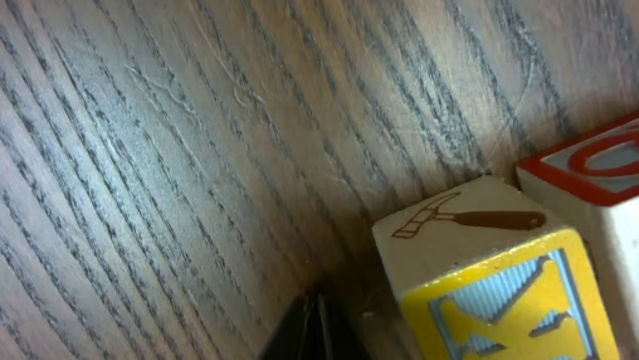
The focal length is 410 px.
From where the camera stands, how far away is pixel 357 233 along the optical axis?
3.77 inches

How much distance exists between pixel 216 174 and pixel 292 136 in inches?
0.76

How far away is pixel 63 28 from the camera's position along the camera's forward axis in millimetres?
83

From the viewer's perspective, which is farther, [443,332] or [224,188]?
[224,188]

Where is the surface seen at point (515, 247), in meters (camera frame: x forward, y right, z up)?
(0.064, 0.030, -0.010)

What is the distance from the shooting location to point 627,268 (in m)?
0.07

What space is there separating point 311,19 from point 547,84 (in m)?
0.05

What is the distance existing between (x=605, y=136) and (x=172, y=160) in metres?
0.09

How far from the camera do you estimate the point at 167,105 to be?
8.7cm

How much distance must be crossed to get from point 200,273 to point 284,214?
0.084ft

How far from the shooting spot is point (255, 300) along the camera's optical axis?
10.0 cm

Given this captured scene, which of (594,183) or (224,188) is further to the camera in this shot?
(224,188)

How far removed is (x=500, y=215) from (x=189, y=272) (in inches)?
2.76

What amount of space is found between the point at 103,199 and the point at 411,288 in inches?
2.80

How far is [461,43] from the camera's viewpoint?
8.4 cm

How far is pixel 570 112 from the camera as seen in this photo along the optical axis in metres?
0.09

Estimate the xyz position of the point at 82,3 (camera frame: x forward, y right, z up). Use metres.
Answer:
(0.081, -0.049, 0.036)

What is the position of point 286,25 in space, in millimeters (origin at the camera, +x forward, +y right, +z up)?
(83, -7, 32)

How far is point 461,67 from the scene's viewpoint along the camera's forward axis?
8.5cm

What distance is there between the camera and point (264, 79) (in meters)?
0.09
